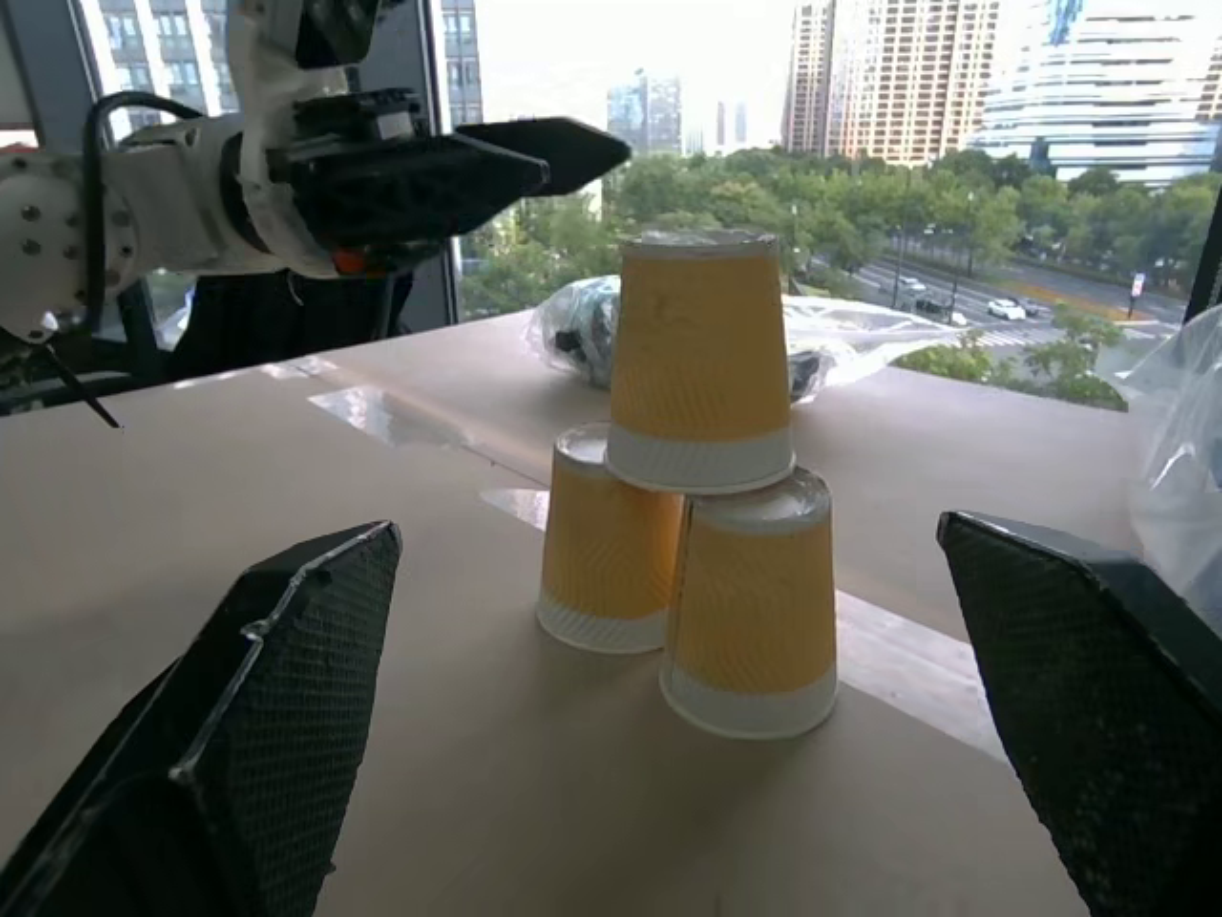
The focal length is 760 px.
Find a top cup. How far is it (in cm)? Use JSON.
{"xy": [701, 373], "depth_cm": 25.3}
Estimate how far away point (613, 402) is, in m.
0.28
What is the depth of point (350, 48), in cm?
26.0
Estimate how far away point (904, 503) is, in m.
0.42
